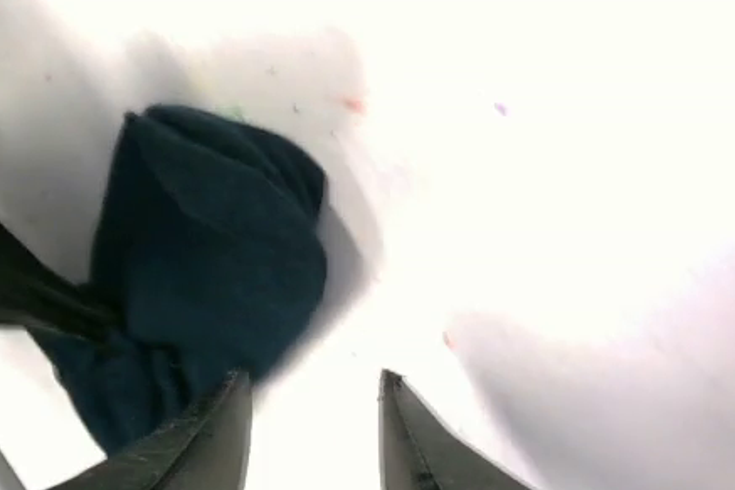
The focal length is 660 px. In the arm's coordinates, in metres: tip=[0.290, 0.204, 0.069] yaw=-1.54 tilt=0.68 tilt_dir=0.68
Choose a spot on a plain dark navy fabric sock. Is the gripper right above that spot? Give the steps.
Plain dark navy fabric sock: pixel (209, 256)
Where the gripper would land: (405, 310)
Error right in the picture: about -0.056 m
Error up in the picture: about 0.014 m
Picture right, in the arm's axes = (cos(yaw), sin(yaw)) = (cos(-1.54), sin(-1.54)) = (0.031, -1.000)
Picture up, in the arm's axes = (-sin(yaw), cos(yaw)) = (1.000, 0.031)
Move = error right * picture right + error up * picture up = -0.056 * (0.031, -1.000) + 0.014 * (1.000, 0.031) = (0.012, 0.056) m
Target = tip + move = (0.290, 0.204) + (0.012, 0.056) = (0.302, 0.260) m
Length of the move = sqrt(0.012^2 + 0.056^2) = 0.057 m
Lined up (within 0.02 m)? 0.057 >= 0.02, so no
